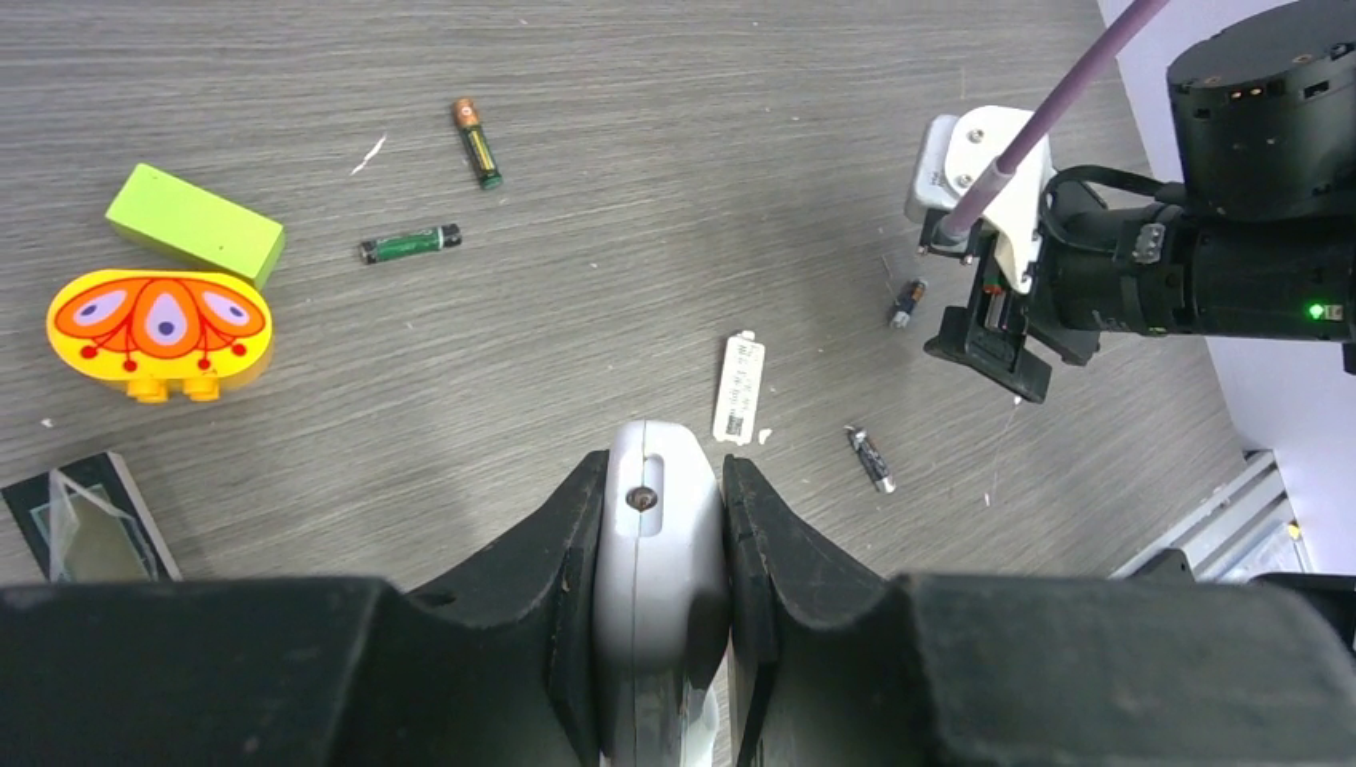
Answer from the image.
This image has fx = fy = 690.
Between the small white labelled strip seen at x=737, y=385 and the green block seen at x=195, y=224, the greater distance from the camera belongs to the small white labelled strip.
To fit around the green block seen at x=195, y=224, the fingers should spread 0.026 m.
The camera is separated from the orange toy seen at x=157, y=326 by 0.236 m.
